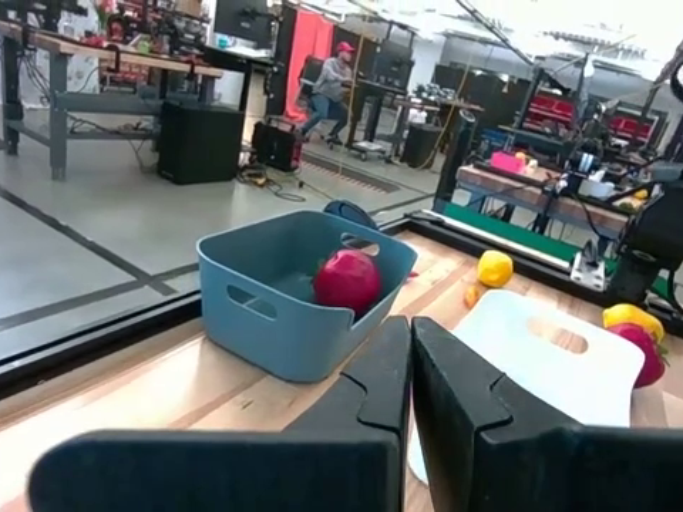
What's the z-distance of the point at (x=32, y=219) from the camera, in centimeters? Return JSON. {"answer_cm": 257.6}
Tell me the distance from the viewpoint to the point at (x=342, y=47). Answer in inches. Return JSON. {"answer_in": 171.5}
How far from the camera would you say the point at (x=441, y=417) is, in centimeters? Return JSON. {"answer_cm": 7.4}
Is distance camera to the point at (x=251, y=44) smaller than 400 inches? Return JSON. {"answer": true}
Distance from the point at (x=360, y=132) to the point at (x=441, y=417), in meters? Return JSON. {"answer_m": 5.055}
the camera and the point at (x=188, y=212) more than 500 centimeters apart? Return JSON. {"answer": false}
